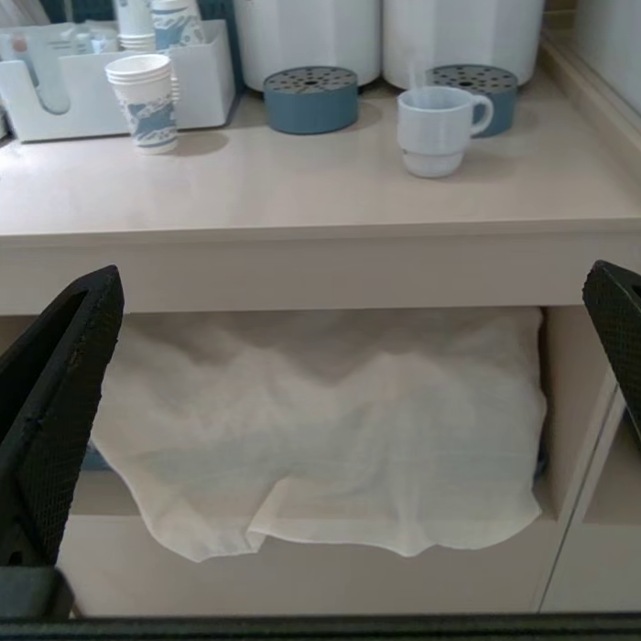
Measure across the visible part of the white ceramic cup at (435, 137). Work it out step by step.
Real size ≈ 9.6 cm
Edges: (424, 177), (450, 87)
Apparent size = sqrt((450 - 424)^2 + (177 - 87)^2) = 94 px
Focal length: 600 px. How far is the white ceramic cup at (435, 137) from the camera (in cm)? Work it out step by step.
Distance = focal length * real size / apparent size = 600 * 9.6 / 94 = 61.3 cm
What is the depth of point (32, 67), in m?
0.72
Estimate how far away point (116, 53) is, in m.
0.72
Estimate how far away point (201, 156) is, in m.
0.71
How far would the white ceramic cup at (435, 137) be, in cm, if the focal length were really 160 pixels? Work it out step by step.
Distance = focal length * real size / apparent size = 160 * 9.6 / 94 = 16.3 cm
